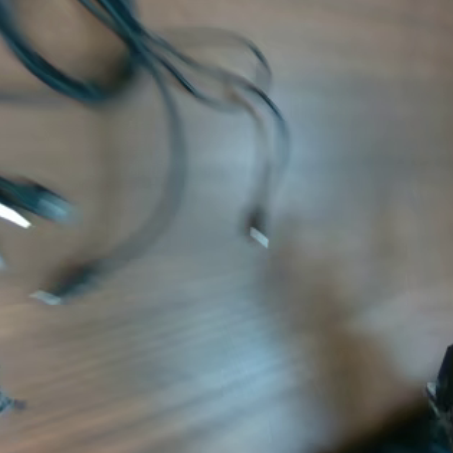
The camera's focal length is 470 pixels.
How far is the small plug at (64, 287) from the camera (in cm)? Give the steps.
True span ≈ 3.4 cm
Endpoints: (44, 301), (94, 267)
Span in the image = √((94 − 44)² + (301 − 267)²) = 60 px
Distance from the camera = focal length × true span / span in the image = 470 × 3.4 / 60 = 26.6 cm
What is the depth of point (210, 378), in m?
0.34
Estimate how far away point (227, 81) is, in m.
0.32
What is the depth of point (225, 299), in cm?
34.0
